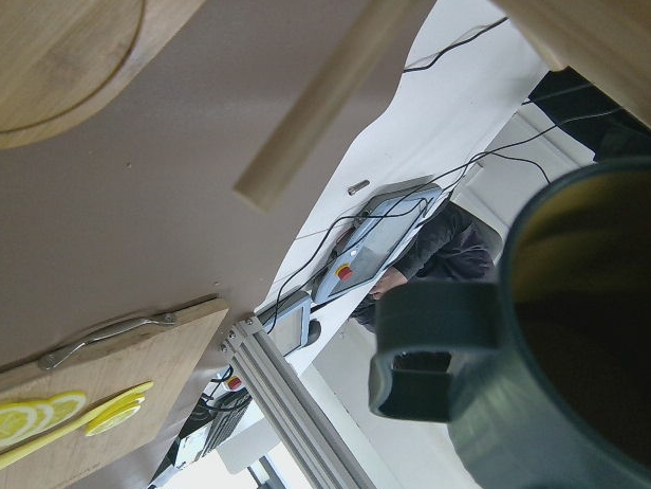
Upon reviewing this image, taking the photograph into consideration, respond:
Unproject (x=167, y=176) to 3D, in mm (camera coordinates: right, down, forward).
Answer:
(-102, -44, 318)

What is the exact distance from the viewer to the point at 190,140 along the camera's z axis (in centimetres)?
30.6

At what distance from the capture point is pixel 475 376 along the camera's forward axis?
0.127 metres

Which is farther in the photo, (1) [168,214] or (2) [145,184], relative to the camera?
(1) [168,214]

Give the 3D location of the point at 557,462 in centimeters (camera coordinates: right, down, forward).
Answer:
(5.0, 4.7, 10.6)

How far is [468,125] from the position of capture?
90.8cm

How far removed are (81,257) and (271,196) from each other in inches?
10.75

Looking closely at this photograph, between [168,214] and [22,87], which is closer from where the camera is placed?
[22,87]

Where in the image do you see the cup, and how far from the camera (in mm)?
[590,338], 163 mm

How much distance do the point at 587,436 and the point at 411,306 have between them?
44 mm

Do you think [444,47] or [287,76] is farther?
[444,47]

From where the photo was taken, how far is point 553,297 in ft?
0.518

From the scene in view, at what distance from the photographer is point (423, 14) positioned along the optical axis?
362 mm

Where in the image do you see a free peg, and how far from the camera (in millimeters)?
(337, 93), 103 millimeters

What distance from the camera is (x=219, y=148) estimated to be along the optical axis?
33.1 centimetres

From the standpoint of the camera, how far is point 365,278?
3.711ft

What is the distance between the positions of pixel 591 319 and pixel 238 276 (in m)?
0.386

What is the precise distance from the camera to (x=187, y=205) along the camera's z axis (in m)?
0.356

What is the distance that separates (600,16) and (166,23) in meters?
0.192
